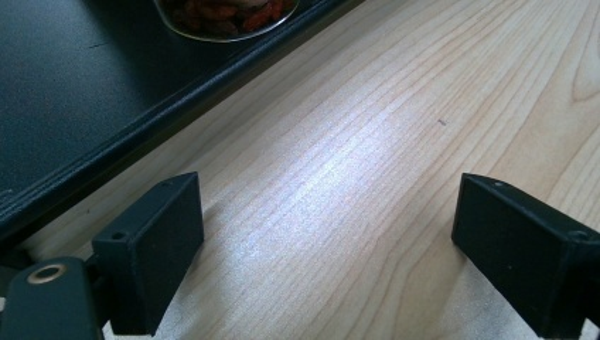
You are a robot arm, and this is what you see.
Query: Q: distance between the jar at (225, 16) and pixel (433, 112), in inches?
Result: 3.6 inches
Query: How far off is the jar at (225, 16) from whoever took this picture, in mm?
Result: 120 millimeters
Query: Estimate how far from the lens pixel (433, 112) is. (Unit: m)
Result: 0.125 meters
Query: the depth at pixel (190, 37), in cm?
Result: 13.1 centimeters
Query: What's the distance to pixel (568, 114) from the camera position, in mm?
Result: 124 millimeters
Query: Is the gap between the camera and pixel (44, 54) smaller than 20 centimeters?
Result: yes
